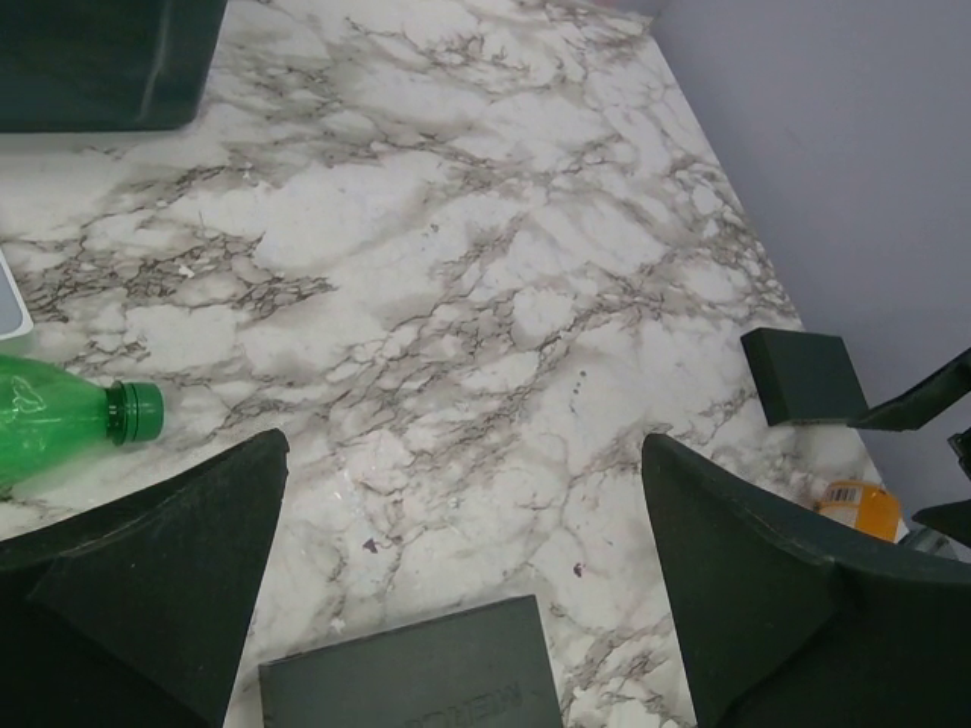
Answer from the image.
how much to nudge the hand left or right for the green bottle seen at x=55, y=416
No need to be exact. My estimate is 18 centimetres left.
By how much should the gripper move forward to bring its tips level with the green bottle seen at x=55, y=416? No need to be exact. About 7 centimetres, forward only.
